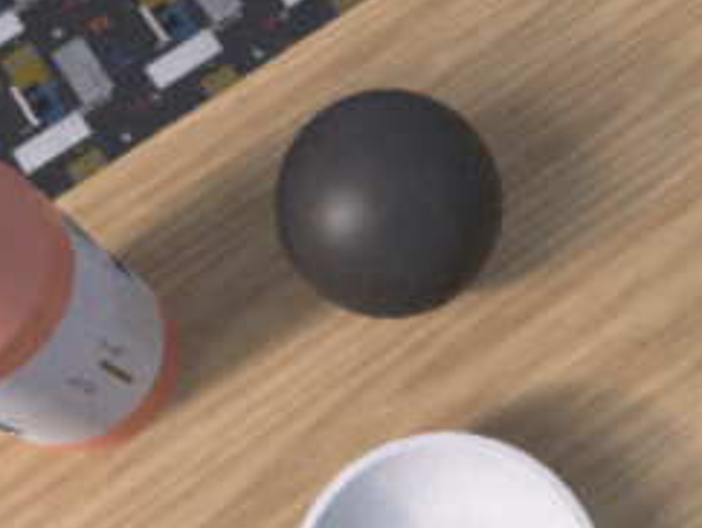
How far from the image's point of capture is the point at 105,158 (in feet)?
4.476

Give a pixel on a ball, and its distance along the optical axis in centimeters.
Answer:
[390, 204], 23.5 centimeters

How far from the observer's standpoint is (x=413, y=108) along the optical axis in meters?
0.247

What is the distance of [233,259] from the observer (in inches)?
12.16

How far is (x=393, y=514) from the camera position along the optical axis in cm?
26.0

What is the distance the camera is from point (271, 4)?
4.640 feet

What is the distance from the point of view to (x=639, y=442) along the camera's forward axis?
0.263 m

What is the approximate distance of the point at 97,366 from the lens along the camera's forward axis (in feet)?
0.821
